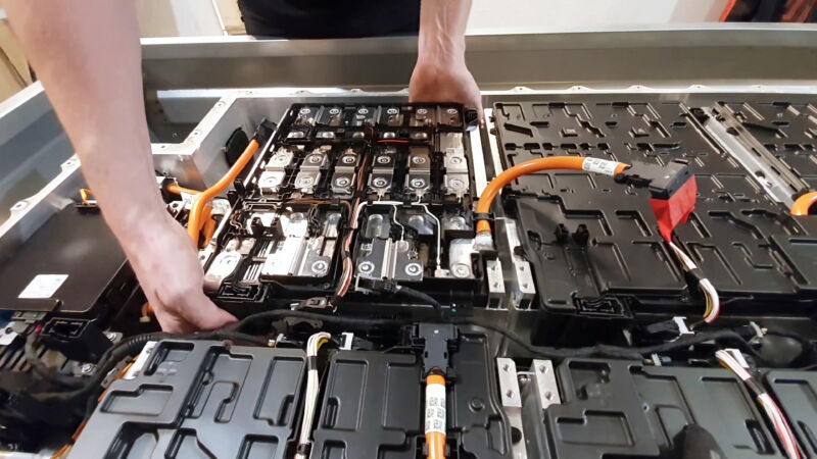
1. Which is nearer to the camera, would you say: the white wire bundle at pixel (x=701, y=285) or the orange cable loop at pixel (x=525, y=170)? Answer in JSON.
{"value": "white wire bundle"}
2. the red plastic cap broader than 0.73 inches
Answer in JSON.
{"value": true}
